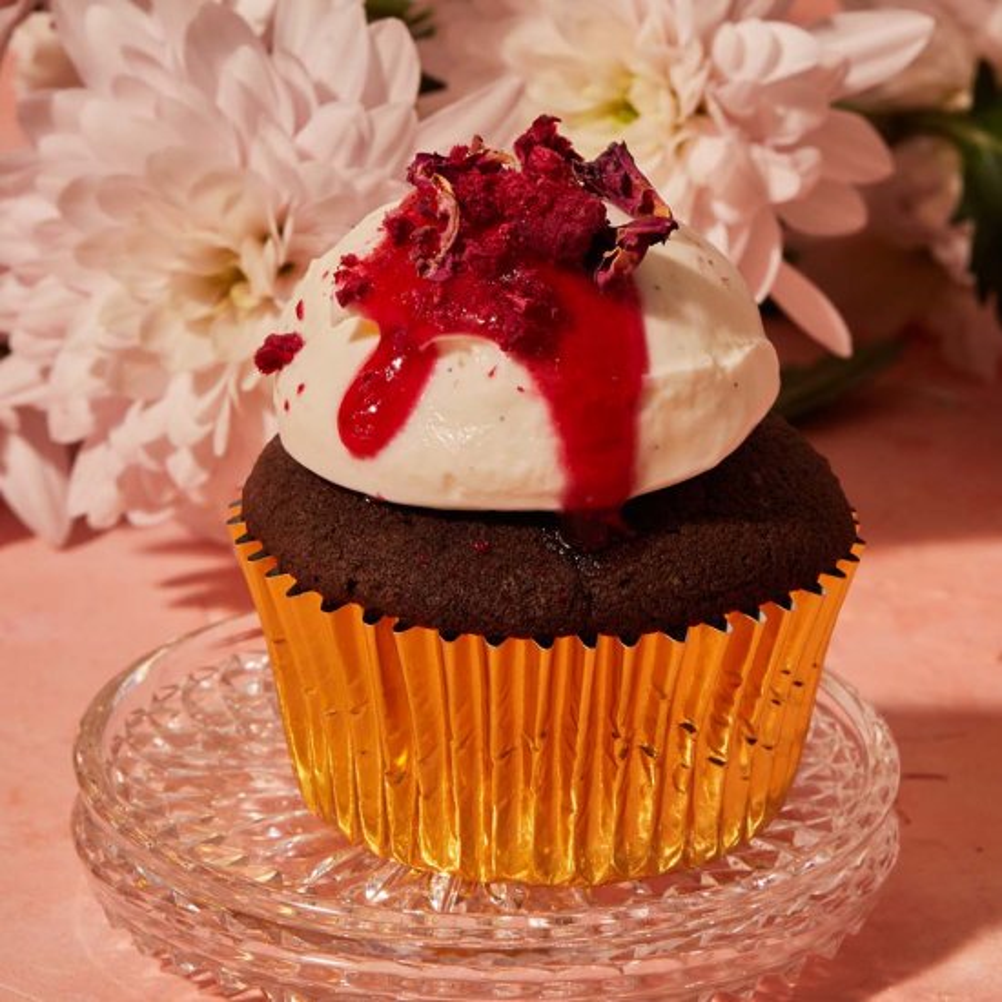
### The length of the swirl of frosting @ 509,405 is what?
I'd put the swirl of frosting @ 509,405 at 5.4 cm.

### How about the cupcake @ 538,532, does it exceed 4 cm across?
Yep.

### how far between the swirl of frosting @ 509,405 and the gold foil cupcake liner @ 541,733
I get 3.8 cm.

